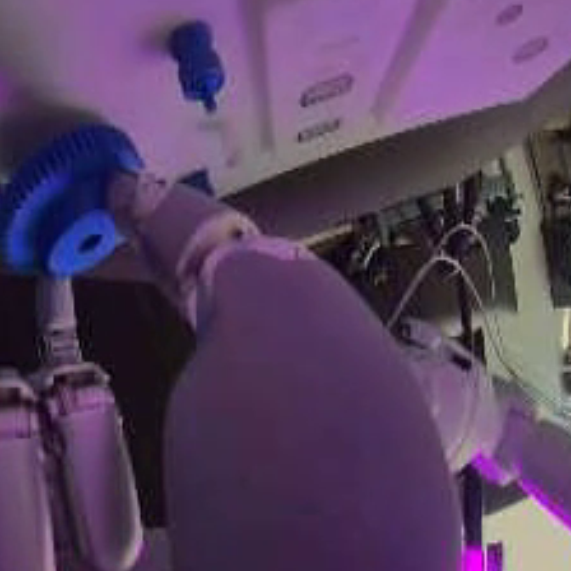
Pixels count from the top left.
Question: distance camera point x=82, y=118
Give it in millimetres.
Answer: Close to 108mm.

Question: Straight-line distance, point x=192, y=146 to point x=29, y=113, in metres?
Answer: They're about 0.089m apart.

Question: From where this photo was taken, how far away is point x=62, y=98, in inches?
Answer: The camera is 3.6in from point x=62, y=98.

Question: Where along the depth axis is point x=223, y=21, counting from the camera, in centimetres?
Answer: I'd say 9.9cm.

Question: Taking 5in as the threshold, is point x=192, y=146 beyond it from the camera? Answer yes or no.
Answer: yes

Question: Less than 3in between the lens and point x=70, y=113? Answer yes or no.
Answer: no

